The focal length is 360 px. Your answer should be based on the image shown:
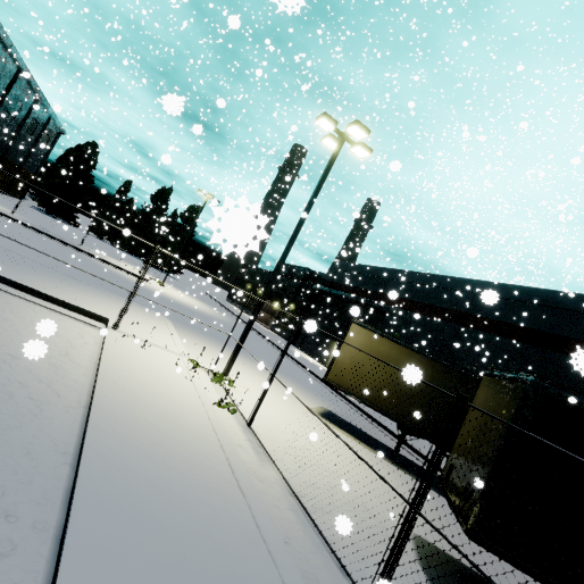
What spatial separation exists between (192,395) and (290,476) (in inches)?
118

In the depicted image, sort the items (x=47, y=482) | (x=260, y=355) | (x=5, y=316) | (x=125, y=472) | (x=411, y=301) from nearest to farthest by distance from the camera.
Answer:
(x=47, y=482) < (x=125, y=472) < (x=5, y=316) < (x=260, y=355) < (x=411, y=301)

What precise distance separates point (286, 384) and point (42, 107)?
6482 centimetres

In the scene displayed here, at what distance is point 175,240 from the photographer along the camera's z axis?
57.7 metres

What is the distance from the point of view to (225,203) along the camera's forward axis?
852mm

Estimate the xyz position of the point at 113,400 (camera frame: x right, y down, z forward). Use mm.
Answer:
(-3307, 1983, 6687)

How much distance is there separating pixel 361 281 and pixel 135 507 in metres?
34.5

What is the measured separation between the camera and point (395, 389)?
14.0m

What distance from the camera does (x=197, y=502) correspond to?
201 inches

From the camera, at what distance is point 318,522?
667 centimetres

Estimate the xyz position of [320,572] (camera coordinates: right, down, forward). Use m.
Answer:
(0.39, 3.89, 5.35)

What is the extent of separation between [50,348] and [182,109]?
7326mm

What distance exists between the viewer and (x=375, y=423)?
1967 centimetres

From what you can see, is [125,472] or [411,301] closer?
[125,472]

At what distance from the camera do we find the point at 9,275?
11.2 meters

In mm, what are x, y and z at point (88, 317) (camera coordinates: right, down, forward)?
(-6831, 833, 11924)

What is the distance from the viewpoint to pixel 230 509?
5.35m

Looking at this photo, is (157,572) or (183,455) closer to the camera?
(157,572)

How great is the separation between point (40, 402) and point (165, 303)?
19438 mm

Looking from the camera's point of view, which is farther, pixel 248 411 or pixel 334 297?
pixel 334 297

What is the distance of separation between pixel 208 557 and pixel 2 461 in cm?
262

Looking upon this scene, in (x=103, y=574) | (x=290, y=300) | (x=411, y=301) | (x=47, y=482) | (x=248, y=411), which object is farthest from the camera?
(x=290, y=300)

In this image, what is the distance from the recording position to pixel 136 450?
5.55 meters
